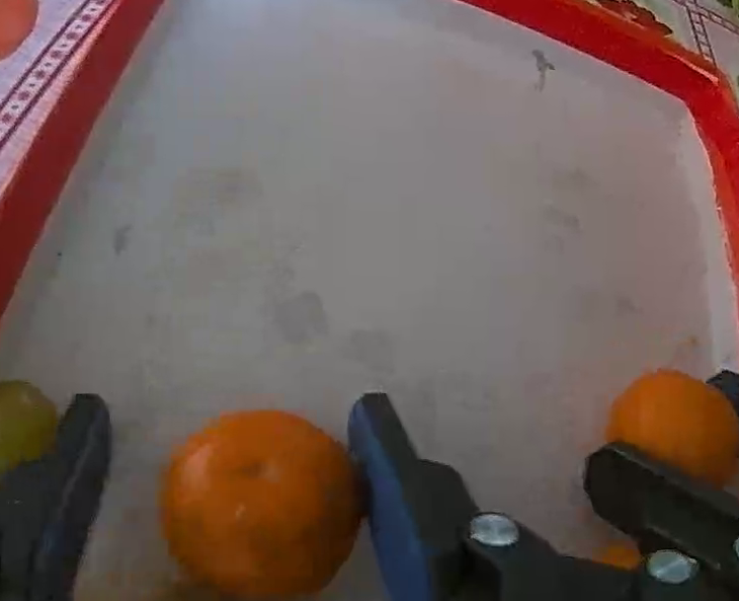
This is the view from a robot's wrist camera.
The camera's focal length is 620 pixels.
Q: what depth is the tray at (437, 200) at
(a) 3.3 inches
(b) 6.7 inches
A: (b) 6.7 inches
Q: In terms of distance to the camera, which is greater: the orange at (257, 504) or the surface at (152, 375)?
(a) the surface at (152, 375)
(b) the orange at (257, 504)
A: (a) the surface at (152, 375)
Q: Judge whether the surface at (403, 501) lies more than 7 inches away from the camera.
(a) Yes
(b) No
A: (b) No
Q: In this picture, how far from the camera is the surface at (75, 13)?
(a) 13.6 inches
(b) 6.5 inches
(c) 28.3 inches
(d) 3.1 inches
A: (b) 6.5 inches
